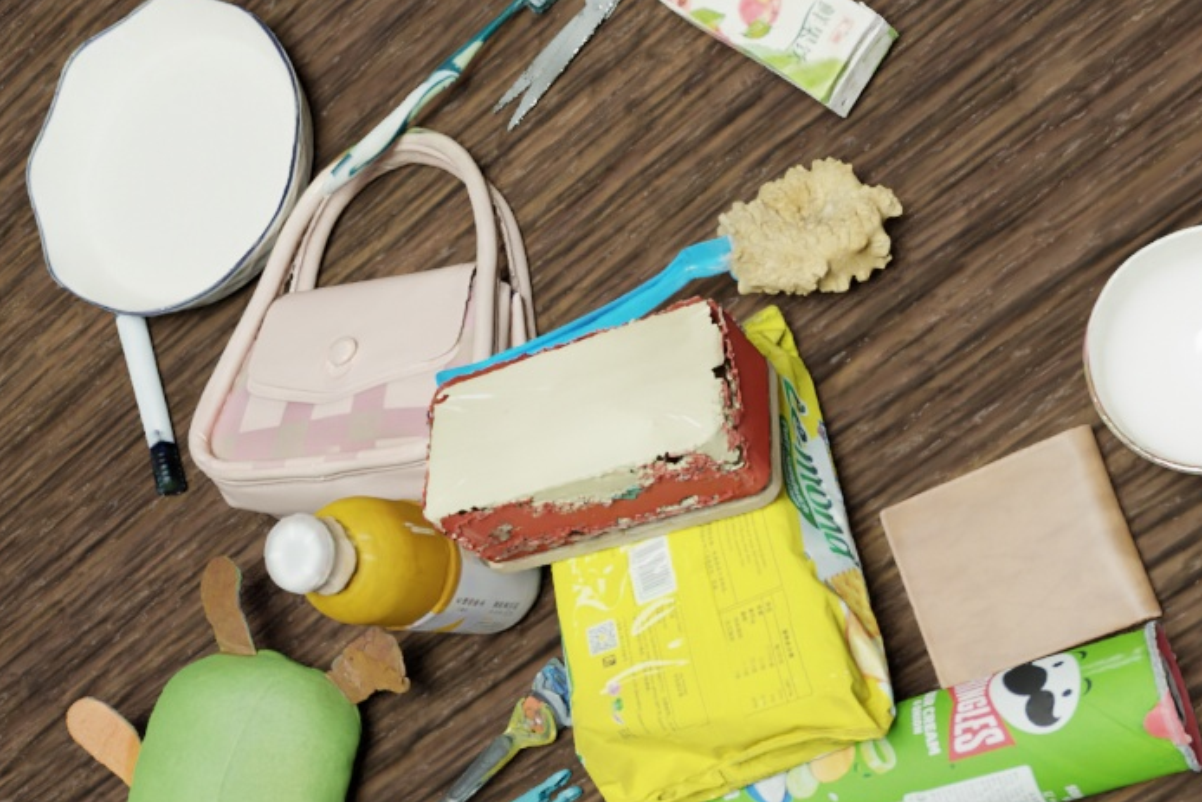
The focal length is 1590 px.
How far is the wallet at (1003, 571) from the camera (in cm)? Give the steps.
Opposite edges: (909, 603), (1126, 519)
Physical span parallel to the image plane ≈ 11.5 cm
Span in pixels = √((1126 − 909)² + (603 − 519)²) = 233 px
Depth = focal length × physical span / span in pixels = 1590 × 11.5 / 233 = 78.5 cm
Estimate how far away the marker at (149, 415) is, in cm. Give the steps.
Opposite edges: (130, 314), (175, 495)
Physical span parallel to the image plane ≈ 11.8 cm
Span in pixels = √((175 − 130)² + (495 − 314)²) = 187 px
Depth = focal length × physical span / span in pixels = 1590 × 11.8 / 187 = 100.3 cm
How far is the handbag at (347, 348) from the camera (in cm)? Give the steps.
Opposite edges: (468, 150), (226, 504)
Physical span parallel to the image plane ≈ 24.7 cm
Span in pixels = √((468 − 226)² + (504 − 150)²) = 429 px
Depth = focal length × physical span / span in pixels = 1590 × 24.7 / 429 = 91.5 cm
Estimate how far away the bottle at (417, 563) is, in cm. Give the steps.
Opposite edges: (264, 549), (540, 582)
Physical span parallel to the image plane ≈ 14.4 cm
Span in pixels = √((540 − 264)² + (582 − 549)²) = 278 px
Depth = focal length × physical span / span in pixels = 1590 × 14.4 / 278 = 82.4 cm
